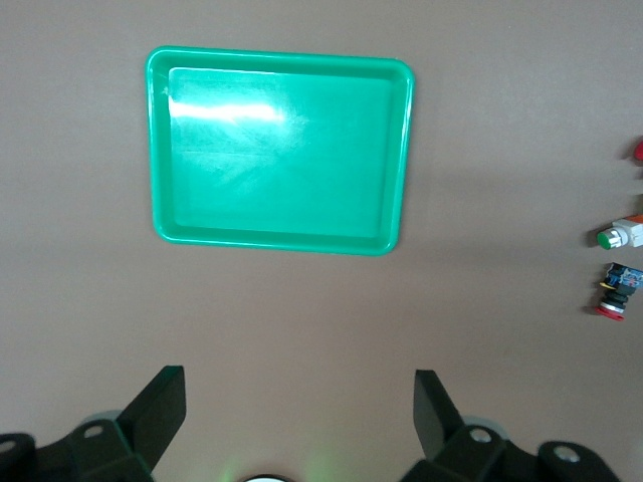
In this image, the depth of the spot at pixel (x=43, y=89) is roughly 51 centimeters.
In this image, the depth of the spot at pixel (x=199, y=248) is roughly 57 centimeters.
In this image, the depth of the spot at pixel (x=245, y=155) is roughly 53 centimeters.
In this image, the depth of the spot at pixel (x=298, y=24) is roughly 49 centimeters.
